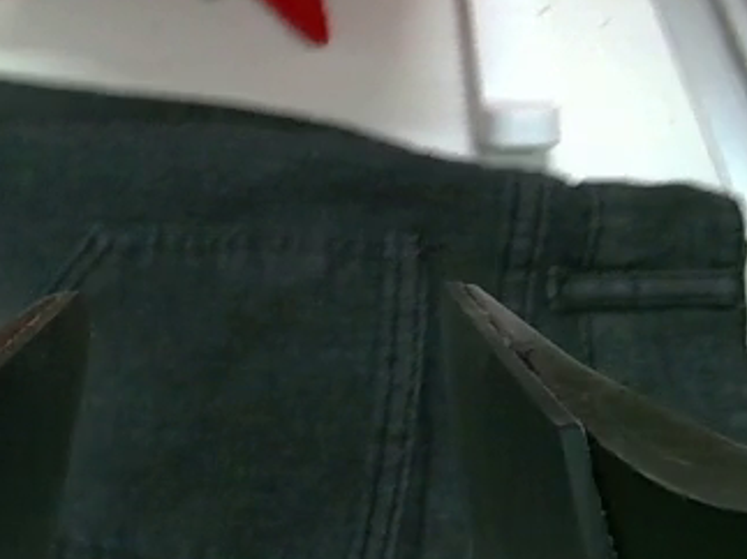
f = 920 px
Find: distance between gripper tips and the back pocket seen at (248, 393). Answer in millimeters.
156 mm

